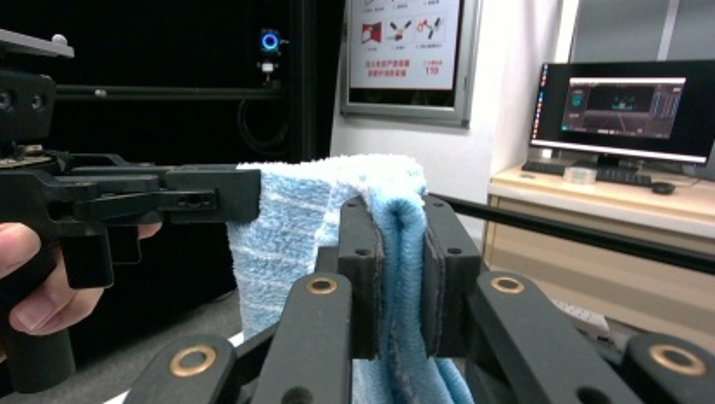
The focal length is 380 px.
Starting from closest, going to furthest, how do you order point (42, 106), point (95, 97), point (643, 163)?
point (42, 106) < point (95, 97) < point (643, 163)

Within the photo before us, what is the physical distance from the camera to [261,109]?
1.543m

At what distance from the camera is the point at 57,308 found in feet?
0.563

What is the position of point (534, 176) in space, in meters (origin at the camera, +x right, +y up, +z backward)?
(0.666, 0.094, -1.403)

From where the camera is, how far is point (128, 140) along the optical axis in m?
1.199

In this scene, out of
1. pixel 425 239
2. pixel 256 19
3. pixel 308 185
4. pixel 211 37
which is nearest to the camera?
pixel 425 239

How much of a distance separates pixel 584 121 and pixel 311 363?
178.9 centimetres

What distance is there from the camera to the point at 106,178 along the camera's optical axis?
0.530 feet

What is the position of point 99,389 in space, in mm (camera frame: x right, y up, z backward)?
(-858, -623, -1244)

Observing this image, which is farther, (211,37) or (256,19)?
(256,19)

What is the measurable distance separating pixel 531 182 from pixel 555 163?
407 millimetres

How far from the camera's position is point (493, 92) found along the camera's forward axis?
1321mm

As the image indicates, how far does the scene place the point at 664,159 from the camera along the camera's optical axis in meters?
1.382

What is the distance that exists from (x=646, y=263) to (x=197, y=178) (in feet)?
4.622

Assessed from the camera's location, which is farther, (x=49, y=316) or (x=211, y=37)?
(x=211, y=37)

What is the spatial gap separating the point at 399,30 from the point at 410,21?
5.3 cm

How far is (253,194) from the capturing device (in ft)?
0.570

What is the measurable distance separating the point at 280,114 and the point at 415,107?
57.3cm

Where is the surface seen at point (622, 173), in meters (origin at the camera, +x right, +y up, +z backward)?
(1.013, 0.109, -1.416)

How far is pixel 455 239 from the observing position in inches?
3.27

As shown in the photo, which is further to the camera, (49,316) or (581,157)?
(581,157)

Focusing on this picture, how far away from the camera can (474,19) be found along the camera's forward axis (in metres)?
1.298

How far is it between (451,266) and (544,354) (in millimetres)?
26
